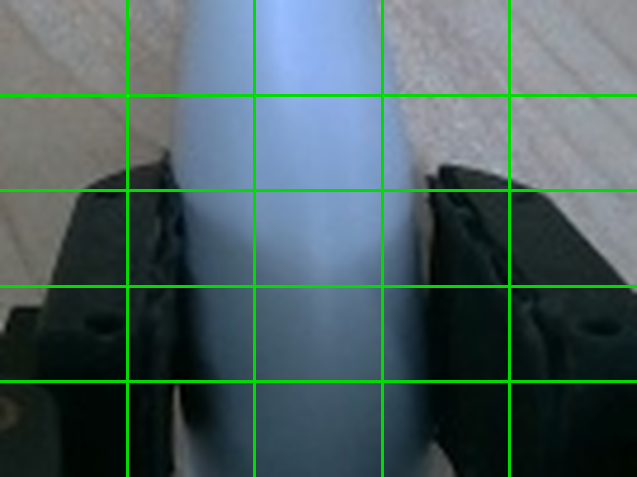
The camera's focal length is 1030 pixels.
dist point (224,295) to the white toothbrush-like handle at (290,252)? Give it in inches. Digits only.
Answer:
0.3
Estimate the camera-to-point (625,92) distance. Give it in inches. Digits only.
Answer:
4.6
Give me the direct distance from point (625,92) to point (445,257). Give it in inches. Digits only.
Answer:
1.5
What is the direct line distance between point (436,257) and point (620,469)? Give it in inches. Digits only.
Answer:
1.0
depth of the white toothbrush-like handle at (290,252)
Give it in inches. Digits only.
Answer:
3.4
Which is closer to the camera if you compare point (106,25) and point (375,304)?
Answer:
point (375,304)
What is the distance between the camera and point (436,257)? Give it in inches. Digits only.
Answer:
3.6
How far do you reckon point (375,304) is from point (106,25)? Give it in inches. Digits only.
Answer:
1.8
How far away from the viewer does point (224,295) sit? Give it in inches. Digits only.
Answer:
3.5
